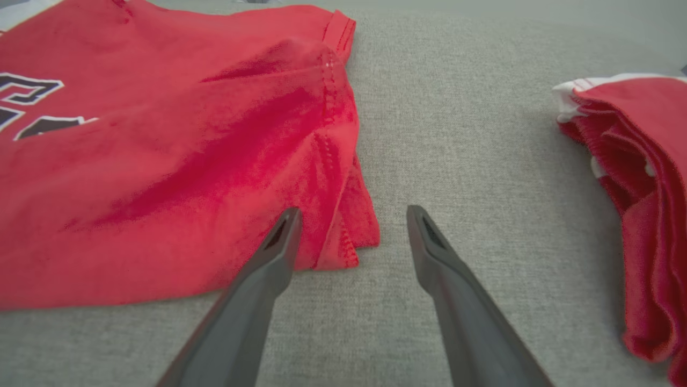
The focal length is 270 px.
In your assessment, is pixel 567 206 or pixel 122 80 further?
pixel 122 80

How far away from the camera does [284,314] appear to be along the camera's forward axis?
0.106m

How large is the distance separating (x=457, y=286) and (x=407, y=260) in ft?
0.158

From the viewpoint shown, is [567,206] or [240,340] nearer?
[240,340]

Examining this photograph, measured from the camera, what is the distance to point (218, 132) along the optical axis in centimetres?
11.7

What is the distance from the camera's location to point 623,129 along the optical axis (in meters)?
0.109

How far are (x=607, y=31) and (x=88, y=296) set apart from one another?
0.473 meters

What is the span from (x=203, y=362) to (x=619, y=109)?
0.571 feet

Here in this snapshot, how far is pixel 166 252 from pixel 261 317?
0.214 ft

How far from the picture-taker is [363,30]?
0.219 metres

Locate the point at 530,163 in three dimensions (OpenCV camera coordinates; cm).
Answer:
(10.7, -1.6, 14.9)

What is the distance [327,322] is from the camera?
10.6 centimetres

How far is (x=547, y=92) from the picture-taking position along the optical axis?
0.185 meters

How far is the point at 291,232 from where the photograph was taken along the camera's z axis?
0.094m

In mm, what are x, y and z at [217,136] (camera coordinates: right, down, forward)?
(-56, -25, 118)

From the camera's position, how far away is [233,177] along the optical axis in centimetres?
12.2

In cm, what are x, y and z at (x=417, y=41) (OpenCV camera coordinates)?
(6.1, -12.2, 21.4)

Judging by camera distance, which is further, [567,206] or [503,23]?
[503,23]

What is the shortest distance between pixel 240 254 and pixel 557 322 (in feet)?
0.450

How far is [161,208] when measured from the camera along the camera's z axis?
117 mm

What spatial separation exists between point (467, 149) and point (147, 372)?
0.181 meters

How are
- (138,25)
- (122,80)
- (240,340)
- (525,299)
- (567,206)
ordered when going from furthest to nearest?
(138,25)
(122,80)
(567,206)
(525,299)
(240,340)

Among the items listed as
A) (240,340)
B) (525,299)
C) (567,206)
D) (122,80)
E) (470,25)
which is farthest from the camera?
(470,25)
